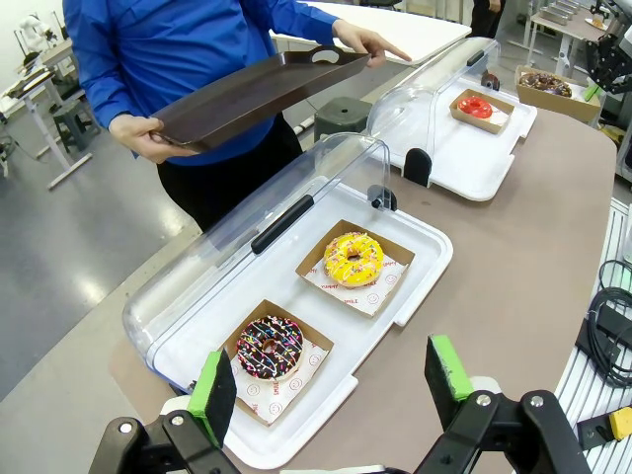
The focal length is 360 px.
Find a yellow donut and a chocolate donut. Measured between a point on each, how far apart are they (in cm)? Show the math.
Yellow donut: pixel (354, 256), depth ~ 55.7 cm
Chocolate donut: pixel (271, 341), depth ~ 46.7 cm
Difference in the image plane ~ 16.4 cm
Depth difference = 55.7 - 46.7 = 9.0 cm
Total distance = sqrt(difference in the image plane**2 + depth difference**2) = sqrt(16.4**2 + 9.0**2) = 18.7 cm
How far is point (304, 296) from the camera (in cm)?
54.1
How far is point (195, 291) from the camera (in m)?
0.390
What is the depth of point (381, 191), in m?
0.578
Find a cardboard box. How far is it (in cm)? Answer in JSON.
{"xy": [583, 111], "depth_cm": 42.9}
